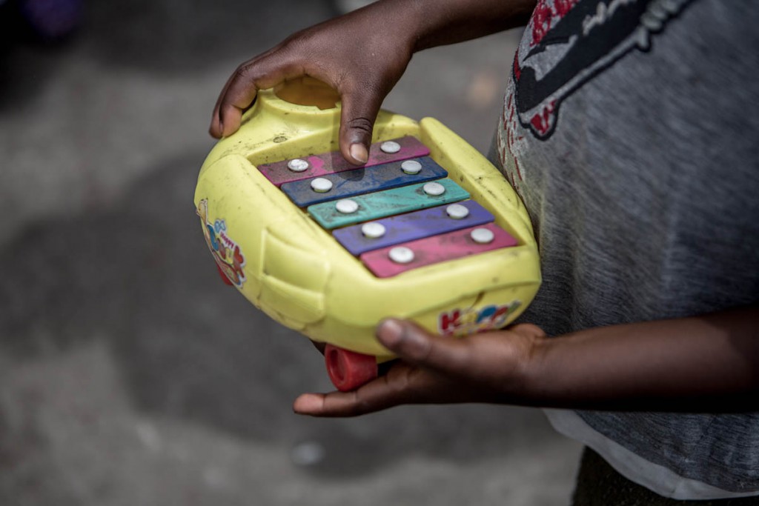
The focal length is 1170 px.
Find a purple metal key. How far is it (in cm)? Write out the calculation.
Position in the image: (339, 161)
Opposite edges: (262, 174), (425, 147)
Apparent size = √((425 - 262)² + (174 - 147)²) = 165 px
True size ≈ 8.8 cm
Distance = focal length × true size / apparent size = 1170 × 8.8 / 165 = 62.4 cm
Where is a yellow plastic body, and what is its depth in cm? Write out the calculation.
Position in the image: (322, 265)
Opposite edges: (198, 184), (532, 293)
Apparent size = √((532 - 198)² + (293 - 184)²) = 351 px
True size ≈ 17.0 cm
Distance = focal length × true size / apparent size = 1170 × 17.0 / 351 = 56.7 cm
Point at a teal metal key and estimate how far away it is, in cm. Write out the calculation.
Position in the image: (386, 203)
Opposite edges: (312, 217), (464, 190)
Apparent size = √((464 - 312)² + (217 - 190)²) = 154 px
True size ≈ 7.8 cm
Distance = focal length × true size / apparent size = 1170 × 7.8 / 154 = 59.3 cm
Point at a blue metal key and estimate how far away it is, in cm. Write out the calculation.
Position in the image: (360, 181)
Opposite edges: (284, 192), (441, 167)
Apparent size = √((441 - 284)² + (192 - 167)²) = 159 px
True size ≈ 8.3 cm
Distance = focal length × true size / apparent size = 1170 × 8.3 / 159 = 61.1 cm
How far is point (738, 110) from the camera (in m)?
0.501
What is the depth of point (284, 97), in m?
0.670
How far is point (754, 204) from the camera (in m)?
0.512
